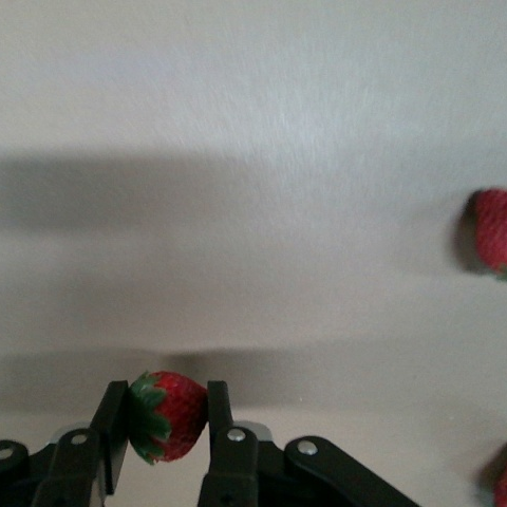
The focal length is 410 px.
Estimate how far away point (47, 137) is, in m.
0.155
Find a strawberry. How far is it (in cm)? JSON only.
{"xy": [167, 415], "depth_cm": 14.1}
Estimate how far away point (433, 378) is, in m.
0.180
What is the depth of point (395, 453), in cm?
18.9
